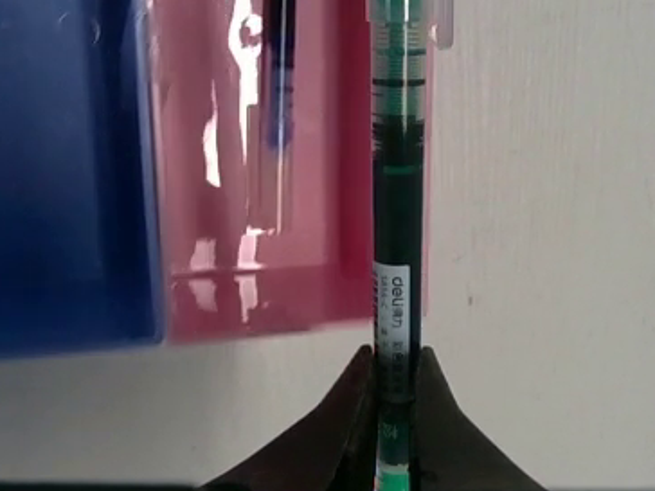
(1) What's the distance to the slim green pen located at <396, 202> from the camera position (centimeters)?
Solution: 12.4 cm
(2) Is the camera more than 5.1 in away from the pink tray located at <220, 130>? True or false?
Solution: True
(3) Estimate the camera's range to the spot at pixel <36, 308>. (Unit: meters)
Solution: 0.218 m
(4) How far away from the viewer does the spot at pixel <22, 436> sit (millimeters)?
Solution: 256 mm
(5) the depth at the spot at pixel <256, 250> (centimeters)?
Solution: 26.0 cm
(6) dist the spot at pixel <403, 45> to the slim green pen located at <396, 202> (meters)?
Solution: 0.026 m
